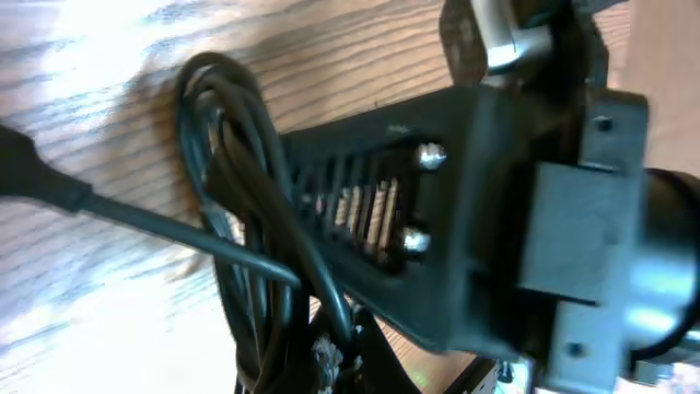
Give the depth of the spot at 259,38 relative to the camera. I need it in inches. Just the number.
7.8
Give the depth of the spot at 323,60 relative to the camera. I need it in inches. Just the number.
9.0
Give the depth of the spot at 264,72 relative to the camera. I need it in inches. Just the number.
8.0
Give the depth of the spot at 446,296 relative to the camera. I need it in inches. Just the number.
3.2
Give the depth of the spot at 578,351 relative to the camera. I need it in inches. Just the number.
2.7
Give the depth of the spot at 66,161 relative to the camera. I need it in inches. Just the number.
6.1
